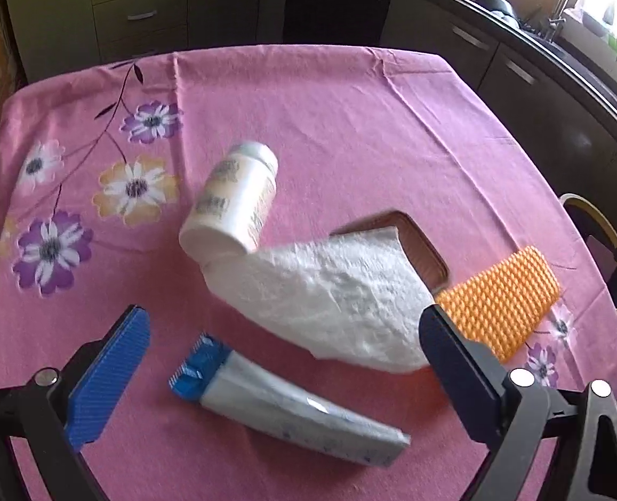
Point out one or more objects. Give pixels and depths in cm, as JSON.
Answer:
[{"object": "brown tray", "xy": [419, 242], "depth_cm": 21.7}]

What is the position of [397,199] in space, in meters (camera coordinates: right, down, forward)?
(0.075, -0.042, 0.270)

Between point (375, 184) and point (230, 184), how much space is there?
0.449 ft

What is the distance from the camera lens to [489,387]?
70mm

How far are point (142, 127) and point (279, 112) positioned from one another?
136 millimetres

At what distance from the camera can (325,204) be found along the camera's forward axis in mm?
252

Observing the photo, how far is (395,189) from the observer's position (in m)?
0.277

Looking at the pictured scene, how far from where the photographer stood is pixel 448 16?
0.680 metres

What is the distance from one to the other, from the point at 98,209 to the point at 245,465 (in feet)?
0.667

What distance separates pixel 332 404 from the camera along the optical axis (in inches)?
6.33

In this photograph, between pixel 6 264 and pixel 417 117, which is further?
pixel 417 117

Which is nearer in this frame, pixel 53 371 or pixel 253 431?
pixel 53 371

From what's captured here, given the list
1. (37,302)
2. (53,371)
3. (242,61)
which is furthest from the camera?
(242,61)

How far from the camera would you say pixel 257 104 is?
30.8 cm

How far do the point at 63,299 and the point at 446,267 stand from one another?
256 millimetres

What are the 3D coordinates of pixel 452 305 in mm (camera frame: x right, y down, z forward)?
(93, 37, 197)

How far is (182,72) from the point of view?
0.981 feet

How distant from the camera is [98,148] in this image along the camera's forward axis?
24.3 centimetres
